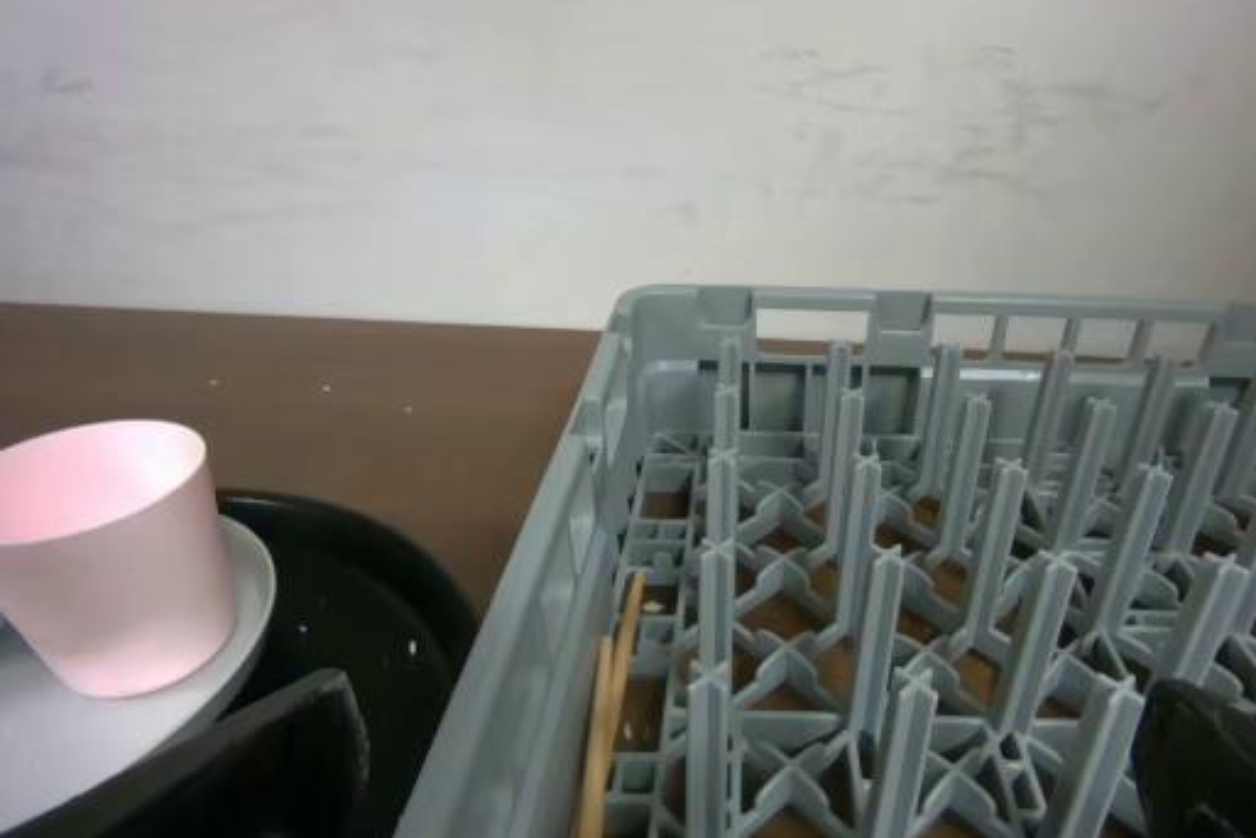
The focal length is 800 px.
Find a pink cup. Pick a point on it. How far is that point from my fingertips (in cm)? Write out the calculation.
Where the fingertips would meet: at (735, 715), depth ≈ 9.5 cm
Pink cup: at (94, 557), depth ≈ 25.5 cm
Ahead = object depth - fingertip depth = 25.5 - 9.5 = 16.0 cm
Right of the fingertips ≈ -20.8 cm
Down from the fingertips ≈ 0.9 cm
Total distance = √(ahead² + right² + down²) = √(16.0² + (-20.8)² + 0.9²) = 26.3 cm
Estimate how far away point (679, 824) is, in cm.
25.2
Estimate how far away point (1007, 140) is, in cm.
54.7
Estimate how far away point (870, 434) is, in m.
0.468
